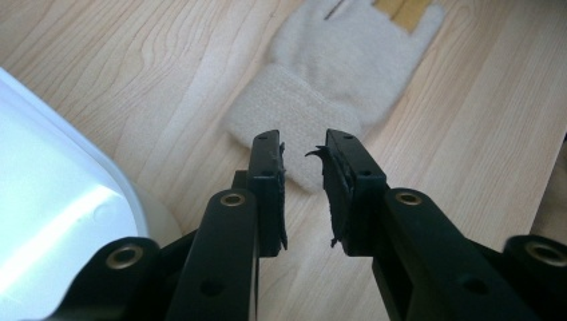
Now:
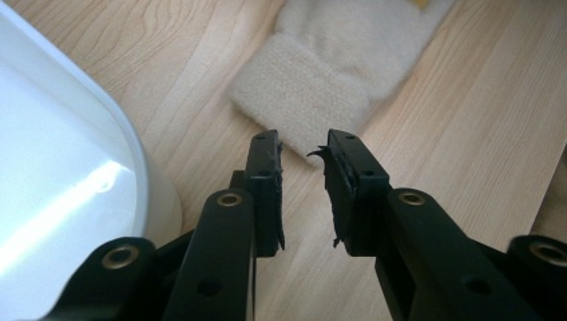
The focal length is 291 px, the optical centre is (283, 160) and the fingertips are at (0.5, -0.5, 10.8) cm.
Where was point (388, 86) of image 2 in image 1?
[379, 110]
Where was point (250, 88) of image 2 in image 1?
[246, 120]
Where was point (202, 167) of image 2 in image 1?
[202, 197]
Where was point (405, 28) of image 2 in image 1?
[395, 53]
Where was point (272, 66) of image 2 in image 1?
[266, 96]
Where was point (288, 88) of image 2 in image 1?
[282, 118]
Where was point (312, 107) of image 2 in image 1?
[306, 135]
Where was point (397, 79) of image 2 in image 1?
[388, 103]
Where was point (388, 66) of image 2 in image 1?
[379, 91]
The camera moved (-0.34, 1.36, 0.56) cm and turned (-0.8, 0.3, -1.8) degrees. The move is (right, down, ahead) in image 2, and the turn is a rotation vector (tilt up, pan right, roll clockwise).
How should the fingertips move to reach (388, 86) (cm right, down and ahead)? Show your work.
In image 1: (379, 110)
Lens distortion: small
Without the rotation = (379, 110) rotated by (0.8, -0.3, 1.8) degrees = (379, 109)
Disparity in y = 109 - 86 = 23 px
Pixels from centre = 109 - 160 = -51 px
Depth = (focal length × move down - pixels from centre × move ahead) / disparity = (291 × 1.36 - (-51) × 0.56) / 23 = (395.76 - (-28.56)) / 23 = 424.32 / 23 = 18.4 cm
Right of the camera = (x - centre x) × depth / focal length = (388 - 283) × 18.4 / 291 = 6.6 cm
Down from the camera = (y - centre y) × depth / focal length = (86 - 160) × 18.4 / 291 = -4.7 cm
Offset = (right, down, depth) - fingertips = (6.6, -4.7, 18.4) - (0.5, -0.5, 10.8) = (6.1, -4.2, 7.6) cm
Is that point where the fingertips would close? no
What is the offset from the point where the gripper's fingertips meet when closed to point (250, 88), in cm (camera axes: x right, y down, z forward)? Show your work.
In image 1: (246, 120)
Lens distortion: small
Without the rotation = (246, 120) rotated by (0.8, -0.3, 1.8) degrees = (246, 115)
Disparity in y = 115 - 88 = 27 px
Pixels from centre = 115 - 160 = -45 px
Depth = (focal length × move down - pixels from centre × move ahead) / disparity = (291 × 1.36 - (-45) × 0.56) / 27 = (395.76 - (-25.2)) / 27 = 420.96 / 27 = 15.6 cm
Right of the camera = (x - centre x) × depth / focal length = (250 - 283) × 15.6 / 291 = -1.8 cm
Down from the camera = (y - centre y) × depth / focal length = (88 - 160) × 15.6 / 291 = -3.9 cm
Offset = (right, down, depth) - fingertips = (-1.8, -3.9, 15.6) - (0.5, -0.5, 10.8) = (-2.3, -3.4, 4.8) cm
Is that point where the fingertips would close? no
